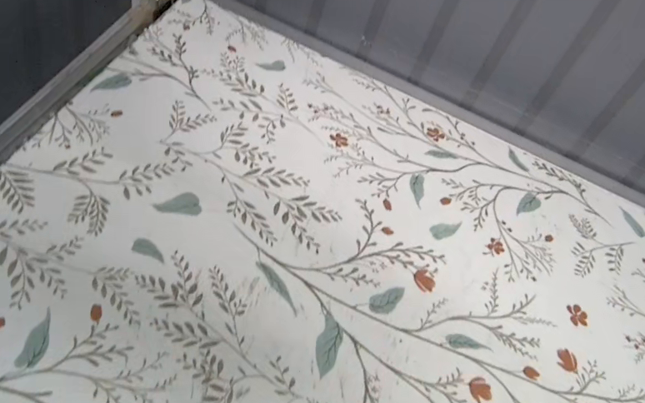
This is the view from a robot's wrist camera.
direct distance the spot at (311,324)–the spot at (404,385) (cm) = 6.5
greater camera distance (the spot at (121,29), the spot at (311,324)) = spot at (121,29)
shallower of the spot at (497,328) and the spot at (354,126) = spot at (497,328)
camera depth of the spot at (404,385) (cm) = 34.3
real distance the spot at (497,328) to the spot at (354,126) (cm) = 18.4
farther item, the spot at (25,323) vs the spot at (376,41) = spot at (376,41)
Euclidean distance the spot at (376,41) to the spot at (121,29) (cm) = 24.8
